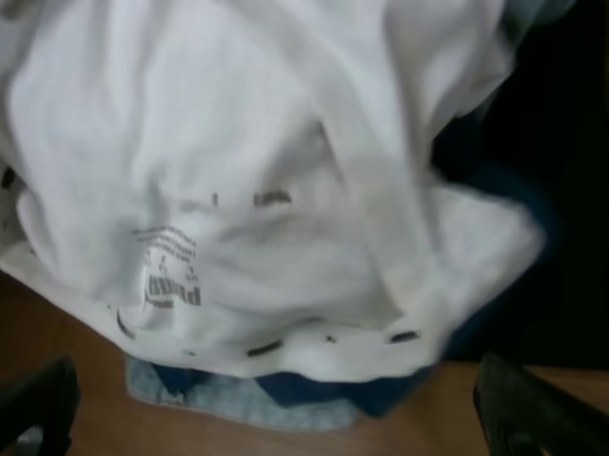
- Say the depth of the point at (x=481, y=270).
(1) 4 centimeters
(2) 14 centimeters
(3) 7 centimeters
- 2
- Say the depth of the point at (x=160, y=360).
(1) 10 centimeters
(2) 17 centimeters
- 2
- Say the depth of the point at (x=240, y=139).
(1) 18 centimeters
(2) 6 centimeters
(3) 9 centimeters
(4) 12 centimeters
- 4
